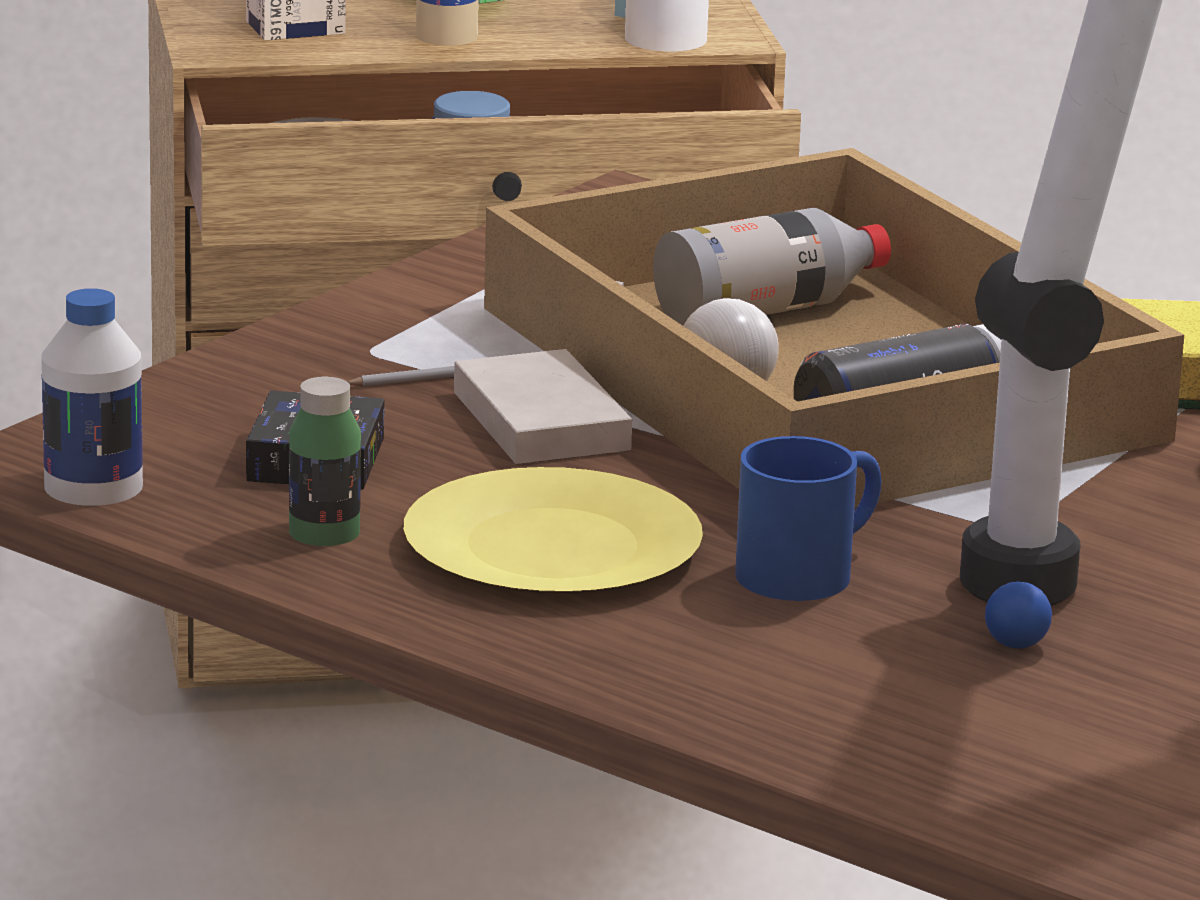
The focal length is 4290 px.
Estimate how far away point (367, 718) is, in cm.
425.5
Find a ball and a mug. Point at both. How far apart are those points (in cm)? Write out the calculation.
Ball: pixel (1018, 615), depth ≈ 249.1 cm
Mug: pixel (800, 516), depth ≈ 254.3 cm
Offset across the image ≈ 13.7 cm
Depth offset = 254.3 - 249.1 = 5.2 cm
Total distance = sqrt(offset across the image^2 + depth offset^2) = sqrt(13.7^2 + 5.2^2) = 14.7 cm
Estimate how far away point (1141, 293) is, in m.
5.403
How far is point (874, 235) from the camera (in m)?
3.004
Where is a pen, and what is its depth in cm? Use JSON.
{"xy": [403, 376], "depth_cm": 285.4}
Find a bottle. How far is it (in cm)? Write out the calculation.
Position in the image: (92, 405)
Opposite edges: (90, 288), (94, 505)
Apparent size = sqrt((94 - 90)^2 + (505 - 288)^2) = 217 px
Actual size ≈ 13.5 cm
Depth = focal length * actual size / apparent size = 4290 * 13.5 / 217 = 266.9 cm
